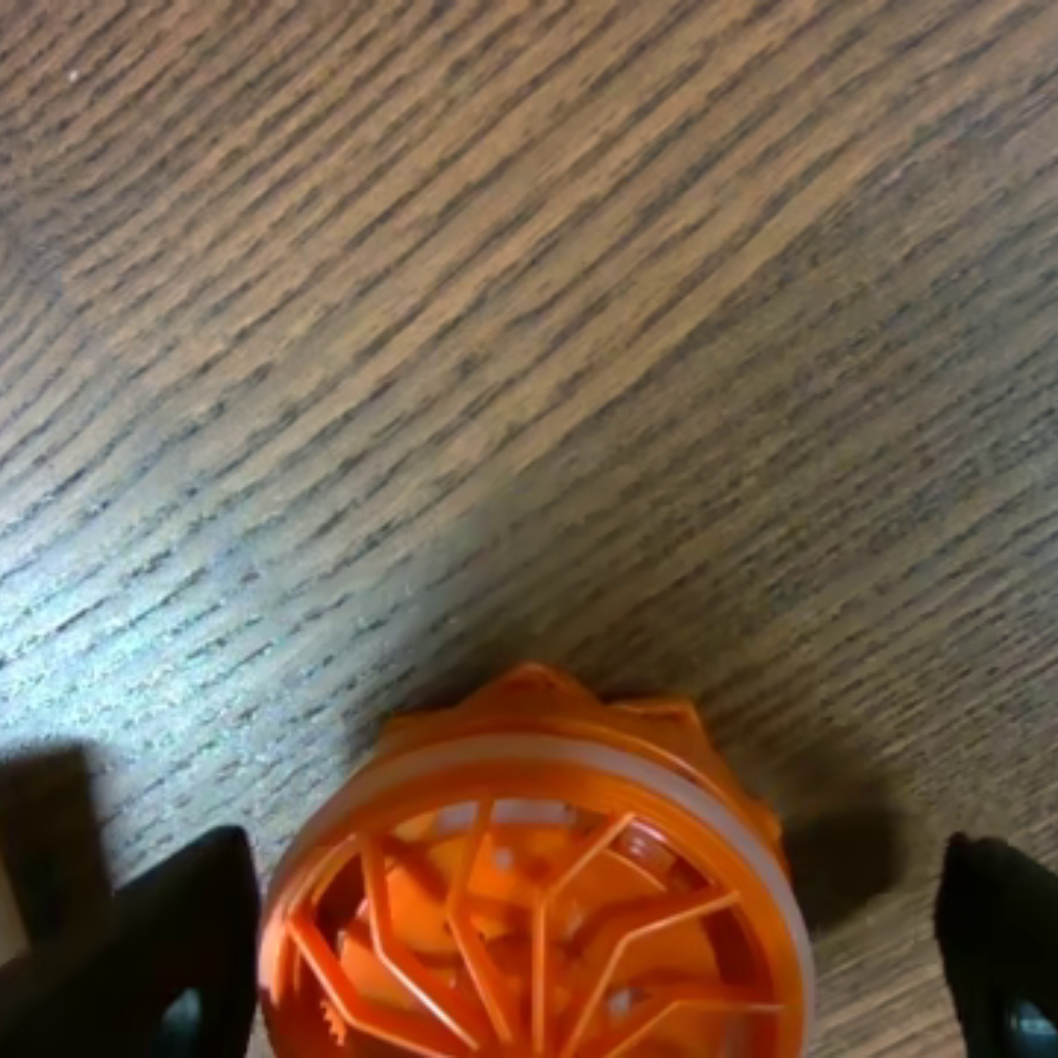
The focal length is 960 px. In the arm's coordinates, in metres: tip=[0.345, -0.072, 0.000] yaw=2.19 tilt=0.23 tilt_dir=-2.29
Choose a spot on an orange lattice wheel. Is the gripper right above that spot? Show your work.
Orange lattice wheel: at (530, 906)
Spot straight below the gripper: (620, 876)
Gap right in the image ≈ -0.007 m
Gap up in the image ≈ 0.004 m
Image right, in the arm's axes = (cos(yaw), sin(yaw)) = (cos(2.19), sin(2.19)) = (-0.580, 0.814)
Image up, in the arm's axes = (-sin(yaw), cos(yaw)) = (-0.814, -0.580)
Move = gap right * image right + gap up * image up = -0.007 * (-0.580, 0.814) + 0.004 * (-0.814, -0.580) = (0.001, -0.008) m
Goal = tip + move = (0.345, -0.072) + (0.001, -0.008) = (0.346, -0.080) m
Length of the move = sqrt(0.001^2 + (-0.008)^2) = 0.008 m
Lined up (within 0.02 m)? 0.008 < 0.02, so yes
